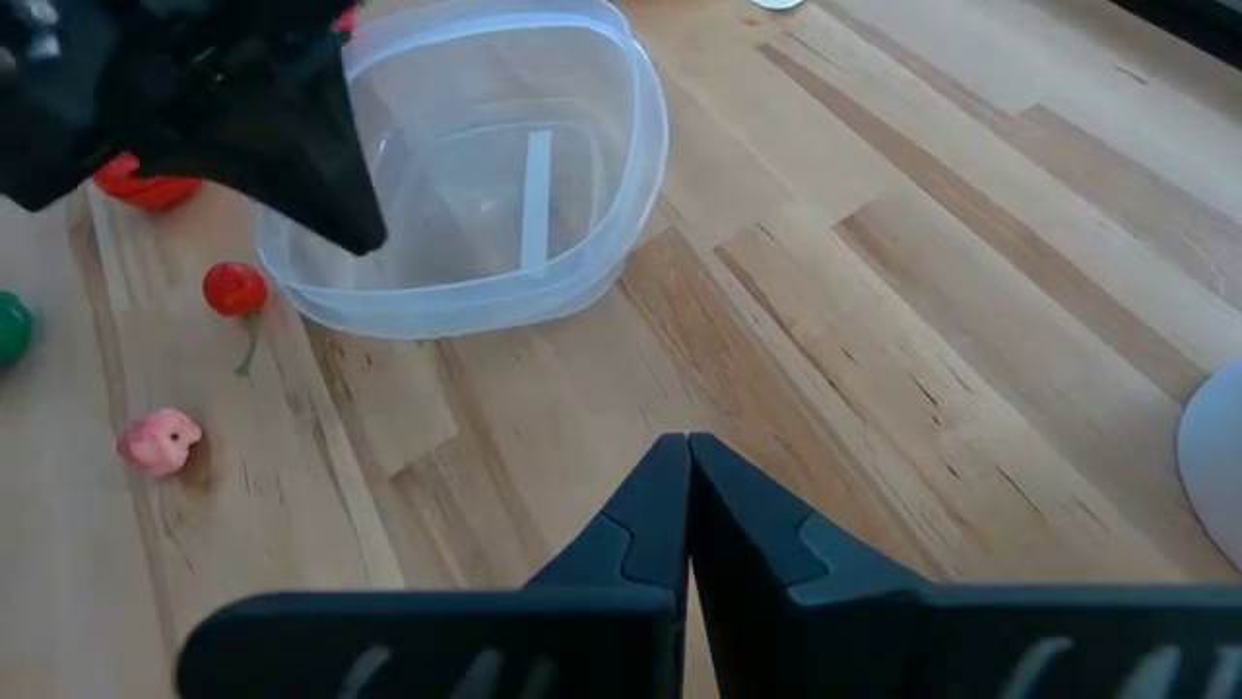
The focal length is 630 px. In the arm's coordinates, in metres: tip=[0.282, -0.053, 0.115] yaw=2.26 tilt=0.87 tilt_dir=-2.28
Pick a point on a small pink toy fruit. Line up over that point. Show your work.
Small pink toy fruit: at (158, 439)
Spot straight below the gripper: (735, 577)
Error right in the image ≈ -0.237 m
Error up in the image ≈ 0.057 m
Image right, in the arm's axes = (cos(yaw), sin(yaw)) = (cos(2.26), sin(2.26)) = (-0.636, 0.772)
Image up, in the arm's axes = (-sin(yaw), cos(yaw)) = (-0.772, -0.636)
Move = error right × image right + error up × image up = -0.237 × (-0.636, 0.772) + 0.057 × (-0.772, -0.636) = (0.107, -0.219) m
Target = tip + move = (0.282, -0.053) + (0.107, -0.219) = (0.389, -0.272) m
Length of the move = √(0.107² + (-0.219)²) = 0.244 m
Lined up before moving (within 0.02 m)? 0.244 ≥ 0.02, so no
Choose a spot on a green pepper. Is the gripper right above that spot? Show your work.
Green pepper: at (14, 313)
Spot straight below the gripper: (735, 577)
Error right in the image ≈ -0.352 m
Error up in the image ≈ 0.132 m
Image right, in the arm's axes = (cos(yaw), sin(yaw)) = (cos(2.26), sin(2.26)) = (-0.636, 0.772)
Image up, in the arm's axes = (-sin(yaw), cos(yaw)) = (-0.772, -0.636)
Move = error right × image right + error up × image up = -0.352 × (-0.636, 0.772) + 0.132 × (-0.772, -0.636) = (0.122, -0.356) m
Target = tip + move = (0.282, -0.053) + (0.122, -0.356) = (0.404, -0.409) m
Length of the move = √(0.122² + (-0.356)²) = 0.376 m
Lined up (within 0.02 m)? 0.376 ≥ 0.02, so no
